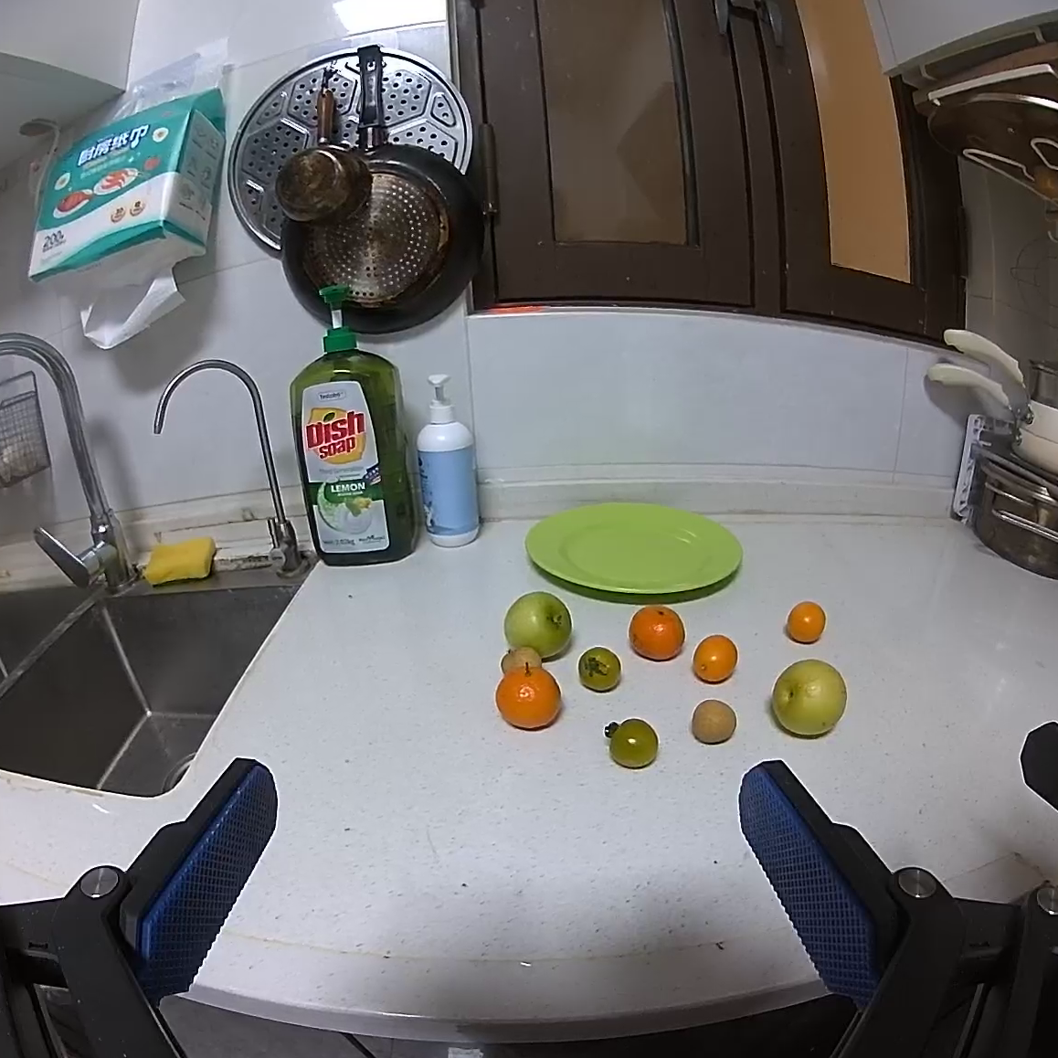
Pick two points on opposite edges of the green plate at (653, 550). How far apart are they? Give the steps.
Physical span ≈ 21.8 cm
Edge pixels: (526, 543), (741, 555)
Span in pixels = sqrt((741 - 526)^2 + (555 - 543)^2) = 215 px
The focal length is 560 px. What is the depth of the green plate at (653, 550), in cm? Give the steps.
Distance from the camera = focal length * physical span / span in pixels = 560 * 21.8 / 215 = 56.8 cm
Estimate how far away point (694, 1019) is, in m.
0.189
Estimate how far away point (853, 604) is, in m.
0.463
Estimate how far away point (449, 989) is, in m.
0.203
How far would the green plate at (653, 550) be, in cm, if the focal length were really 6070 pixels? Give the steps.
Distance from the camera = focal length * physical span / span in pixels = 6070 * 21.8 / 215 = 615.5 cm
